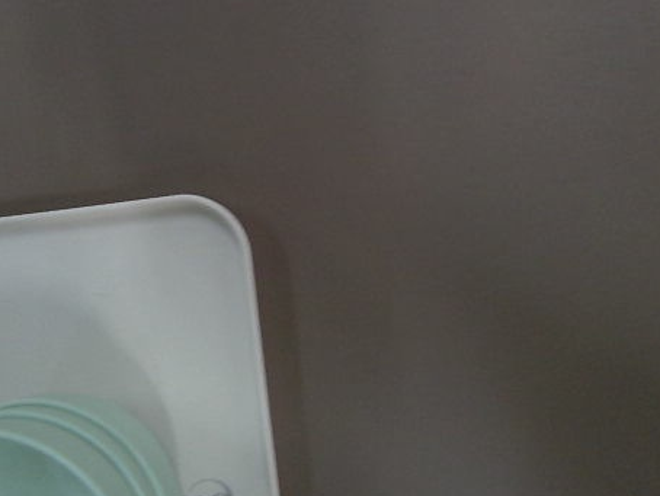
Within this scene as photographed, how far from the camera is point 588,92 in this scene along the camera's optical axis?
1.034ft

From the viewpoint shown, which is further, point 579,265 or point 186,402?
point 186,402

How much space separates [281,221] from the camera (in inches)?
13.57

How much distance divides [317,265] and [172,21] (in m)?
0.15

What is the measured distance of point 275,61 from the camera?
13.09 inches

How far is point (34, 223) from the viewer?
0.36 m

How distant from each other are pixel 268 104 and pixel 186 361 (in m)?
0.14

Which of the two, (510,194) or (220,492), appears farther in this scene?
(220,492)

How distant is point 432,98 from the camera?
325 millimetres

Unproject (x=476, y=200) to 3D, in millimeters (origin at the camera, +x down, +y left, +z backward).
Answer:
(-23, -70, -330)

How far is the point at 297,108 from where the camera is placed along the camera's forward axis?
1.098 ft

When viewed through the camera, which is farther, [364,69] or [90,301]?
[90,301]

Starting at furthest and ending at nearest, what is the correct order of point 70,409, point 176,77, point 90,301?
point 90,301 → point 176,77 → point 70,409

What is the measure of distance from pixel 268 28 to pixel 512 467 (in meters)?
0.25

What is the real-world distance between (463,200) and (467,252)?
2.6cm

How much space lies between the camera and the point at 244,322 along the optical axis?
354 millimetres

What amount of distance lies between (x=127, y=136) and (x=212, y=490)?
0.20m

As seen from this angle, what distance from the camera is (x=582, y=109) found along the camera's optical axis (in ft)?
1.04

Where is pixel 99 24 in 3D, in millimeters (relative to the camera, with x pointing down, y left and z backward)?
(-118, 121, -342)

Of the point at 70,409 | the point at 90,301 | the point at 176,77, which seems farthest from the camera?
the point at 90,301

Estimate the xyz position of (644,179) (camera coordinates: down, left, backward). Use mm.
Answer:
(-32, -144, -318)

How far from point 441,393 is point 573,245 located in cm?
9.7

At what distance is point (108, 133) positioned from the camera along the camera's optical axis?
350 mm
